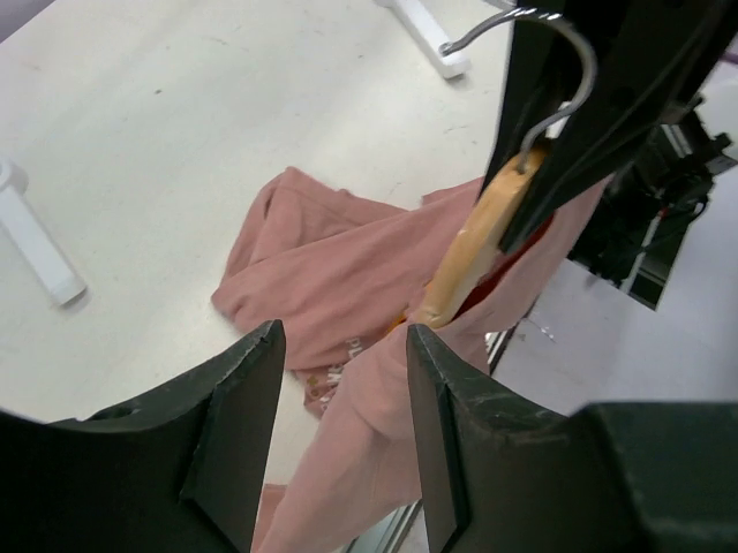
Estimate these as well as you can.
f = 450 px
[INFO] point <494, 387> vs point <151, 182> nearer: Point <494, 387>
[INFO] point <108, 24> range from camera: 24 in
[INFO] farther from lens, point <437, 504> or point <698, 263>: Point <698, 263>
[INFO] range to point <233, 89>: 23 in
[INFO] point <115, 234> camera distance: 20 in
